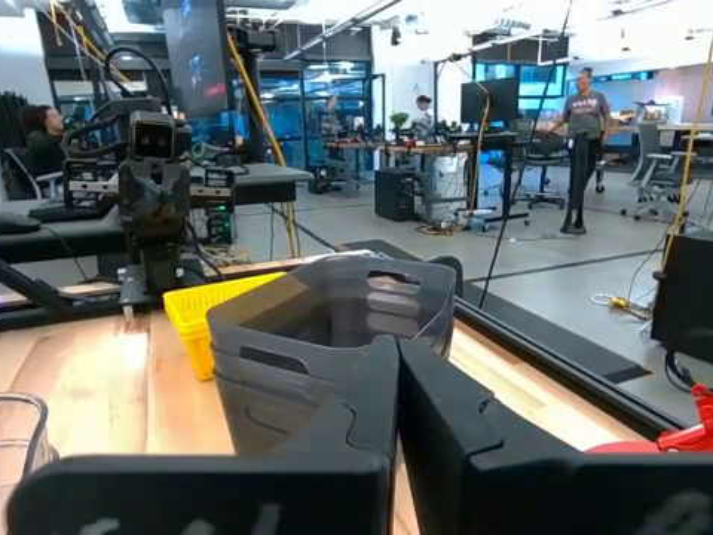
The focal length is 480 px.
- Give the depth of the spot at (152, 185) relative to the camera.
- The depth is 52.2 cm.
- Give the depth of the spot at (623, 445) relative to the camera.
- The depth is 34.8 cm.
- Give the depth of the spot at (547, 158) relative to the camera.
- The depth is 559.8 cm.
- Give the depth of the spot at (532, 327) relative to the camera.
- The depth is 264.4 cm.
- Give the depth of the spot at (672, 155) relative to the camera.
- The depth is 495.8 cm.
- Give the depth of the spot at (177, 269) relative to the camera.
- The depth is 77.1 cm.
